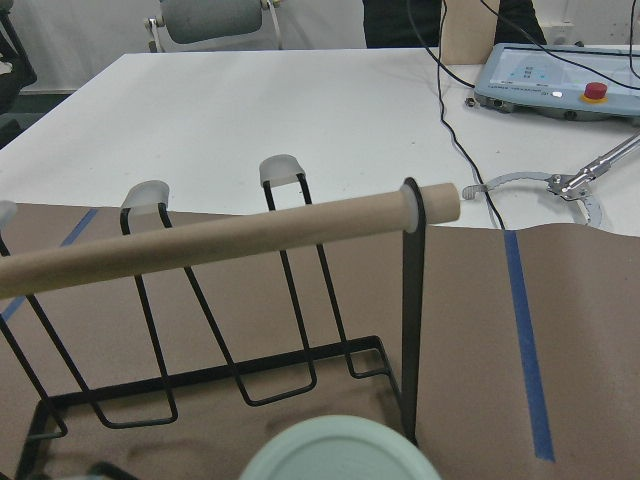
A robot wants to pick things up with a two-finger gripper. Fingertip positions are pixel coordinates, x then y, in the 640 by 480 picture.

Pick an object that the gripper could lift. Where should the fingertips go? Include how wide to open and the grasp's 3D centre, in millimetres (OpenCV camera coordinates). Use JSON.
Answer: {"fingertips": [[189, 290], [312, 315]], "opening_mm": 73, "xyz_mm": [-38, 32, 248]}

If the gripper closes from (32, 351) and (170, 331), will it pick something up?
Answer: Yes

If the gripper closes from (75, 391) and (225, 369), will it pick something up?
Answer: No

